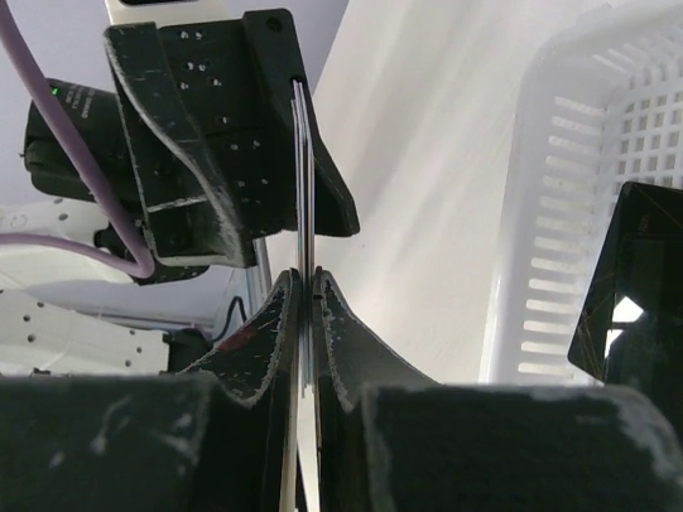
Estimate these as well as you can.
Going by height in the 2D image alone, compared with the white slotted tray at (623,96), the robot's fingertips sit lower.
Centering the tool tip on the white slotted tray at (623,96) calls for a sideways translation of 0.14 meters to the right.
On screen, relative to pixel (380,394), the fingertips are higher.
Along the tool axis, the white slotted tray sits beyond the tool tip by 0.11 meters.
